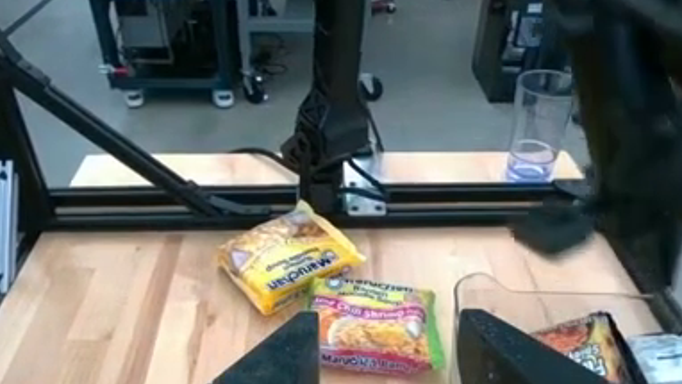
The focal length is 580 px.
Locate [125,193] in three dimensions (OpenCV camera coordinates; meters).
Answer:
(-0.284, 0.003, 0.754)

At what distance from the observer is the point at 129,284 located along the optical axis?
0.646 metres

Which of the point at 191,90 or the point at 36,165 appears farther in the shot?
the point at 191,90

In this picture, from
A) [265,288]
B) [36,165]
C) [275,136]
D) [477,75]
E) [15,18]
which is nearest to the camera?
[265,288]

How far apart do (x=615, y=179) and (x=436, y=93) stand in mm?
2678

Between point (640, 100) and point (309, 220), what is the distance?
42.3 centimetres

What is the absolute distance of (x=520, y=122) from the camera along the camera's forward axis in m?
0.804

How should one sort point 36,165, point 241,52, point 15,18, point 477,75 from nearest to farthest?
point 36,165 → point 241,52 → point 477,75 → point 15,18

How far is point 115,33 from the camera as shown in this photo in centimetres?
268.3

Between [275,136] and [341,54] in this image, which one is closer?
[341,54]

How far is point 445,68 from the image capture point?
3257 millimetres

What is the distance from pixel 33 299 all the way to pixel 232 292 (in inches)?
8.74

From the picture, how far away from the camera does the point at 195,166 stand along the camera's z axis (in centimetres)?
84.8

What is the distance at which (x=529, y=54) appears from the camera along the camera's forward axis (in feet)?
9.278

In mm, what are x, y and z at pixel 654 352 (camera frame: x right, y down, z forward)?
(262, 135, 476)

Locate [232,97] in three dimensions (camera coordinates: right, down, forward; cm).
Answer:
(-52.4, -45.1, 281.2)

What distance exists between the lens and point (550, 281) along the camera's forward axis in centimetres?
66.4

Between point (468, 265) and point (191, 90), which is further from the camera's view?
point (191, 90)

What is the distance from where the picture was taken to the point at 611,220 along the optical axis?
0.390 metres

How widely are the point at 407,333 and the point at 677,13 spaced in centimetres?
35.6

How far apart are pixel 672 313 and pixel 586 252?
122mm

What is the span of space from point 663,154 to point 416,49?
10.710ft

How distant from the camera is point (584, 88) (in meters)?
0.372
